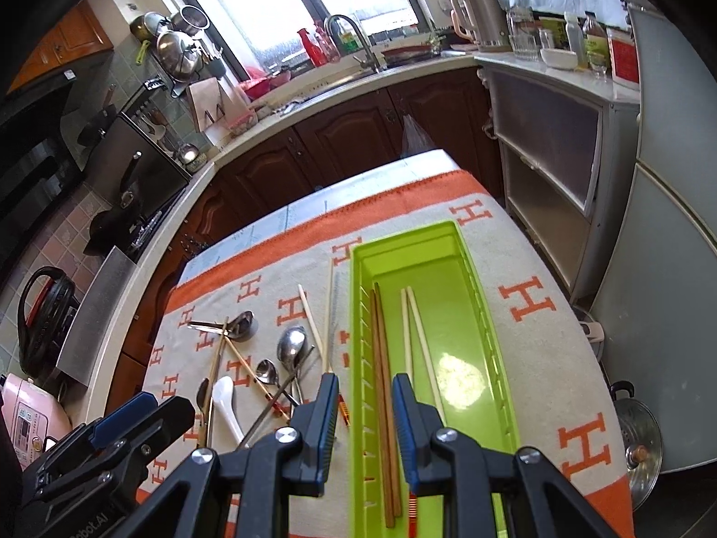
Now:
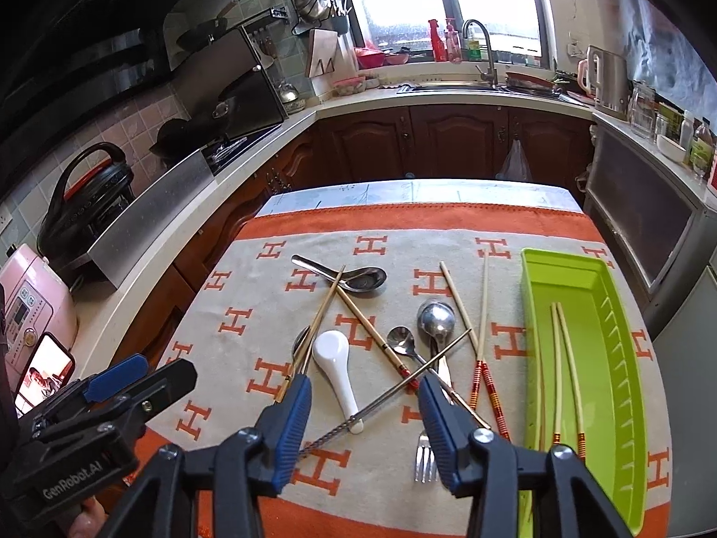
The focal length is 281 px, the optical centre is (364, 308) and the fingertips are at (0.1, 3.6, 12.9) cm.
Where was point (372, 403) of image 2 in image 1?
[249, 430]
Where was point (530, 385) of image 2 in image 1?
[372, 387]
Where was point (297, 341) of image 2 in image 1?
[203, 392]
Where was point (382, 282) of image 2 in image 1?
[250, 323]
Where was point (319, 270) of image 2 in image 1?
[210, 327]
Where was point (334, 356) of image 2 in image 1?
[221, 399]
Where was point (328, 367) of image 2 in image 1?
[220, 409]
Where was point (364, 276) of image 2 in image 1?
[240, 322]
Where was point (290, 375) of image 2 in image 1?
[204, 420]
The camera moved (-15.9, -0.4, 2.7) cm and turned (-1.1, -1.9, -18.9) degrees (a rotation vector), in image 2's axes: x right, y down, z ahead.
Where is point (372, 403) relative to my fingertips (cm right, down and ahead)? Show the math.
Same point in image 1: (249, 430)
Lens distortion: too large to triangulate
Estimated depth ≈ 24.4 cm
Right of the camera ≈ 0.7 cm
Down from the camera ≈ 8.6 cm
From the fingertips = (right, down, depth) − fingertips = (0.7, 8.6, 24.4) − (0.1, 3.6, 12.9) = (0.6, 5.0, 11.5) cm
If I closed now, would that point be between the fingertips? no
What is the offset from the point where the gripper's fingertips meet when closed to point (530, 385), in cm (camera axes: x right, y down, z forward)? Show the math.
Same point in image 1: (372, 387)
Lens distortion: too large to triangulate
Estimated depth ≈ 21.1 cm
Right of the camera ≈ 14.8 cm
Down from the camera ≈ 6.8 cm
From the fingertips = (right, down, depth) − fingertips = (14.8, 6.8, 21.1) − (0.1, 3.6, 12.9) = (14.7, 3.2, 8.2) cm
If I closed now, would that point be between the fingertips? no
